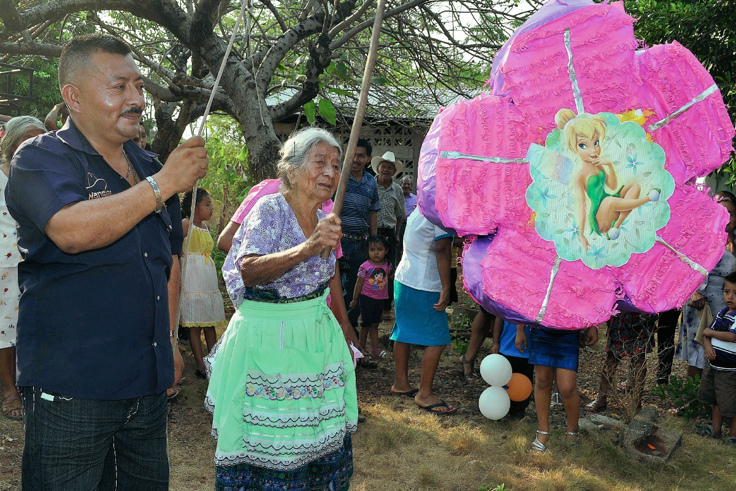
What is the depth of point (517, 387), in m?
3.801
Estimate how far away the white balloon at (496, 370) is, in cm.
368.8
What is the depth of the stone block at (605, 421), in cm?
366.6
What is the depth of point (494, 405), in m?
3.719
